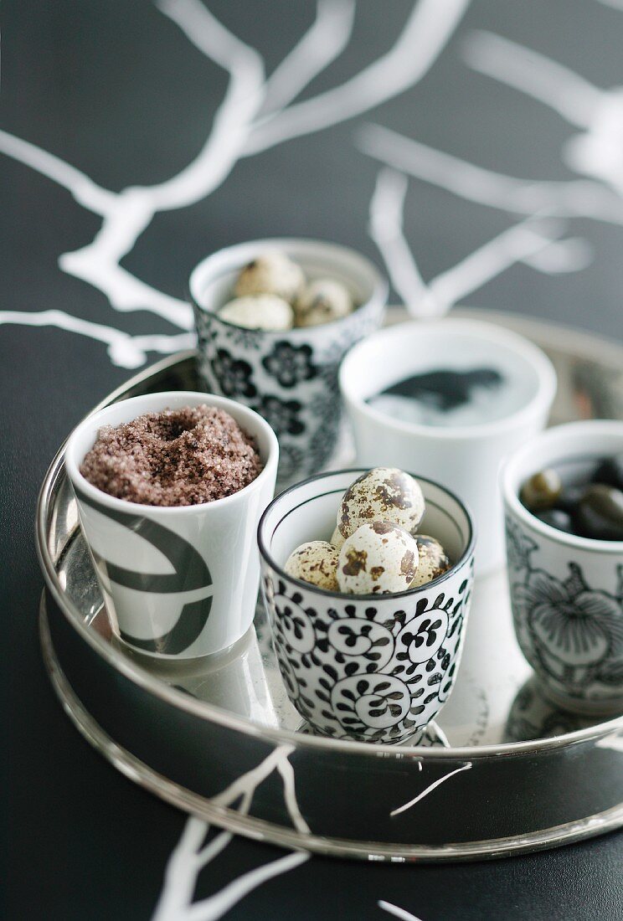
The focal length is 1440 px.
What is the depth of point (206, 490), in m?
0.520
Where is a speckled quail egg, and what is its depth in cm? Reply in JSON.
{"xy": [382, 500], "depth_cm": 52.4}
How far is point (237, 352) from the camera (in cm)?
63.0
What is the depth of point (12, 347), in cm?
61.4
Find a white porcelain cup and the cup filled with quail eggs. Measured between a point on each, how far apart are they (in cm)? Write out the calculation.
White porcelain cup: pixel (174, 545), depth: about 51.4 cm
Cup filled with quail eggs: pixel (368, 599), depth: about 48.5 cm
Offset across the image: about 7.0 cm
Depth offset = 51.4 - 48.5 = 2.9 cm
Straight-line distance = sqrt(offset across the image^2 + depth offset^2) = sqrt(7.0^2 + 2.9^2) = 7.6 cm
